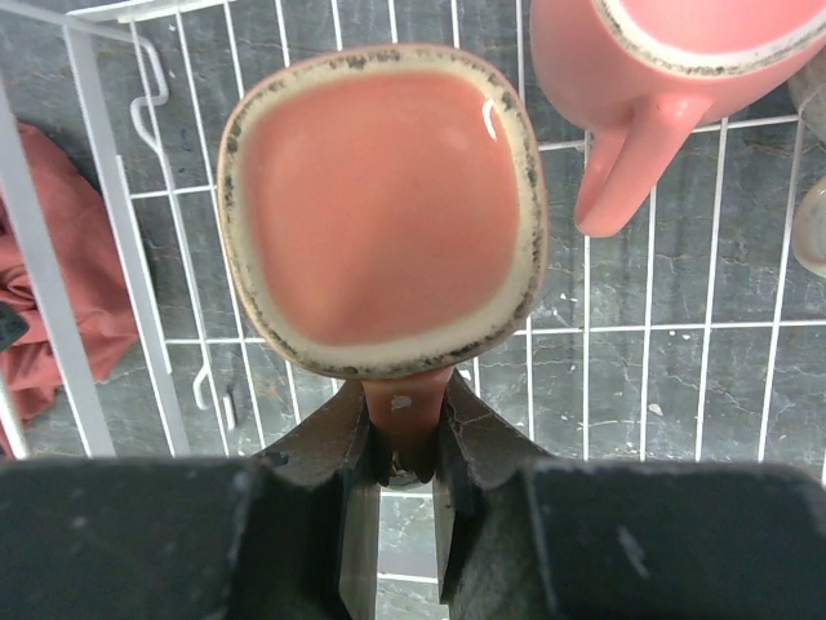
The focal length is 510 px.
What's the minimum gripper opening that fits around the cup at x=382, y=218? Answer in meters.
=> About 0.047 meters, judging by the image.
